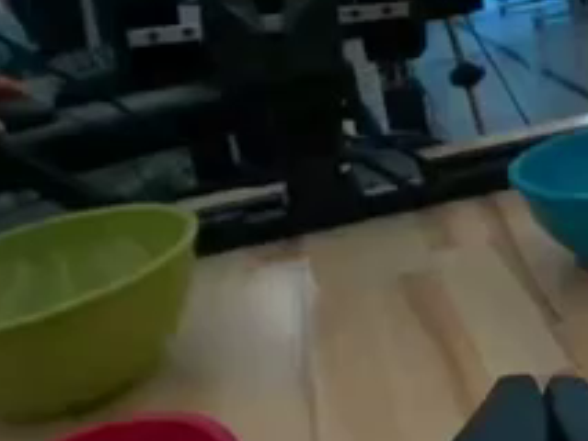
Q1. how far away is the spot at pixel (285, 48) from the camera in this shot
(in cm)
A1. Roughly 55.3 centimeters.

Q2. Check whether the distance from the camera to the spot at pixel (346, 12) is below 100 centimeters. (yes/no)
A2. Yes.

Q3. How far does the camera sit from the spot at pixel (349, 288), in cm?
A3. Roughly 61.4 centimeters.

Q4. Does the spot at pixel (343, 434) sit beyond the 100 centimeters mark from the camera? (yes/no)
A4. No.

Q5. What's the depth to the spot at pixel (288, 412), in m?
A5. Roughly 0.473 meters.

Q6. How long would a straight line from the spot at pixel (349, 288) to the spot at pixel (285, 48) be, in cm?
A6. Roughly 16.7 centimeters.

